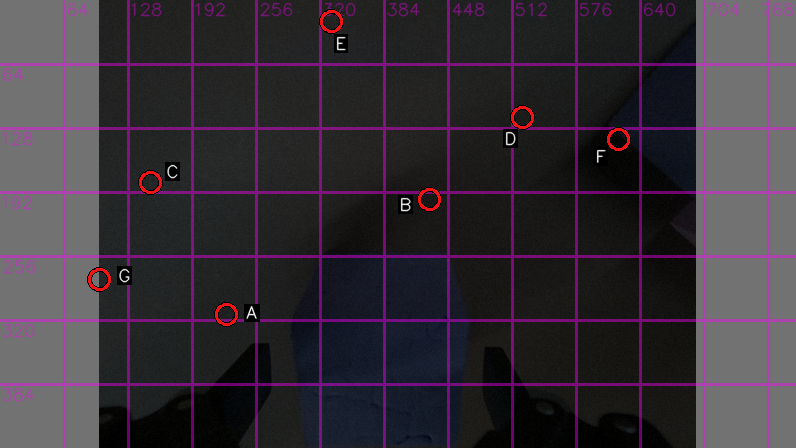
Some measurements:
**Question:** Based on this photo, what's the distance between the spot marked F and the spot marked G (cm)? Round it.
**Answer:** 26

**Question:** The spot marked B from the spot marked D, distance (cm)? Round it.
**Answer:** 5

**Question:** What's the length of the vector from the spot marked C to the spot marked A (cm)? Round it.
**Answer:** 7

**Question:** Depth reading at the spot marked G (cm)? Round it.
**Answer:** 18

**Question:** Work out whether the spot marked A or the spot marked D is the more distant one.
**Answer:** spot marked A

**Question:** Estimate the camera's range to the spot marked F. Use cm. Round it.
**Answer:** 16

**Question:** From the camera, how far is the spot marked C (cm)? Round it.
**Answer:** 16

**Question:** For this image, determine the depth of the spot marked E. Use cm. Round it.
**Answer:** 14

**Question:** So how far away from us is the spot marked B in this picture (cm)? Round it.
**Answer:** 17

